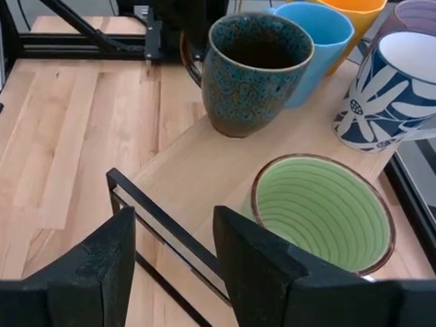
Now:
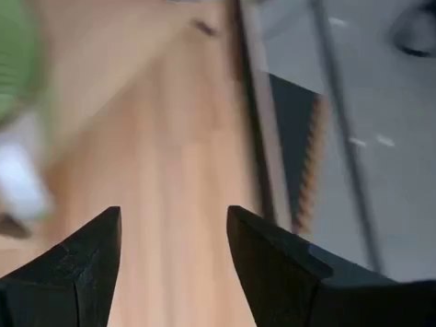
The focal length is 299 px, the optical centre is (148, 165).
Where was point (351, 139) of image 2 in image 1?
out of view
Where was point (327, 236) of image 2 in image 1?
out of view
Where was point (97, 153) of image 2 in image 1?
hidden
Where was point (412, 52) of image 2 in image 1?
out of view
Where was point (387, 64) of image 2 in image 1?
out of view
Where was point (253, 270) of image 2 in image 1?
on the gripper
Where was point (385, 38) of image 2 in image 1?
out of view
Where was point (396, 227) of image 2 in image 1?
out of view
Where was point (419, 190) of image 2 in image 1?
out of view
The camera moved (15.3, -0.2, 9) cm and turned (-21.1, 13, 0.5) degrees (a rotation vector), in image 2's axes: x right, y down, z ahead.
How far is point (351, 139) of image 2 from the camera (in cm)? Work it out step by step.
In image 1: out of view, so can't triangulate
Depth: about 157.7 cm
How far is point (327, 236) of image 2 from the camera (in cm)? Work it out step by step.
In image 1: out of view, so can't triangulate
Depth: about 142.4 cm
